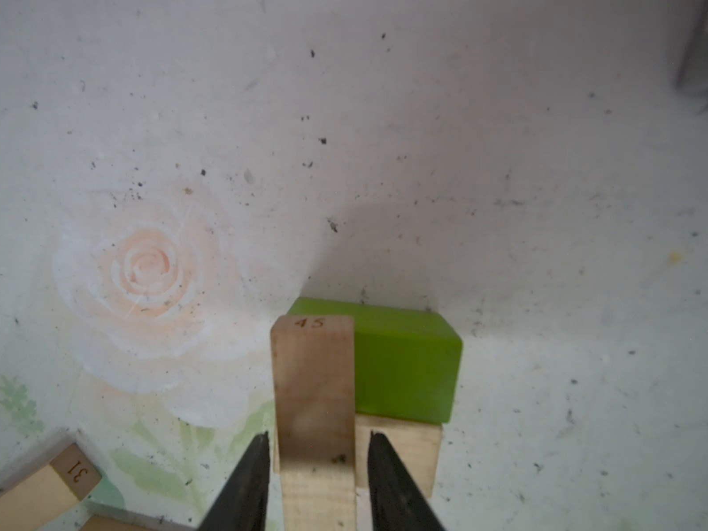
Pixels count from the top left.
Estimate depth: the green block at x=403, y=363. ~10.2 centimetres
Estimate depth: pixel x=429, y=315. ~12.4 centimetres
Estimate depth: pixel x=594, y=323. ~13.0 centimetres
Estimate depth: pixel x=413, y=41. ~11.4 centimetres
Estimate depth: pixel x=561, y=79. ~11.6 centimetres
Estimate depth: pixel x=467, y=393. ~13.5 centimetres
